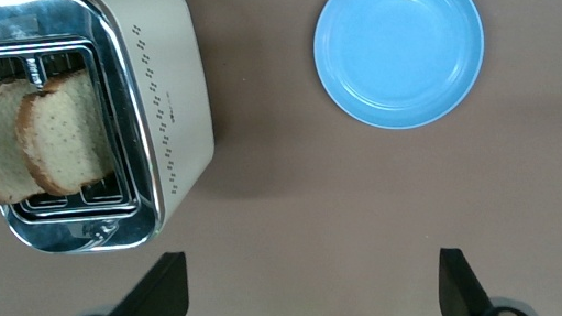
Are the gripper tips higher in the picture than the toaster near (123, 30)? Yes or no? no
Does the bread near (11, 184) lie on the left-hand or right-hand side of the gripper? left
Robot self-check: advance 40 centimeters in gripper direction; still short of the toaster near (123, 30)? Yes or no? no
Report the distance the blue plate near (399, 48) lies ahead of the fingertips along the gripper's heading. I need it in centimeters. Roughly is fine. 36 centimeters
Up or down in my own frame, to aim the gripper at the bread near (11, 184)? down
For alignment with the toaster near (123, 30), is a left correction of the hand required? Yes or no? yes
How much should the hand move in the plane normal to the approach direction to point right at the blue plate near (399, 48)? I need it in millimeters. 77 millimeters to the right; 90 millimeters up
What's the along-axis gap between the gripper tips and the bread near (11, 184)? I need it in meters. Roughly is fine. 0.19 meters
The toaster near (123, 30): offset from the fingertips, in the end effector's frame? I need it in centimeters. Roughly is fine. 17 centimeters to the left; 10 centimeters up; 20 centimeters forward
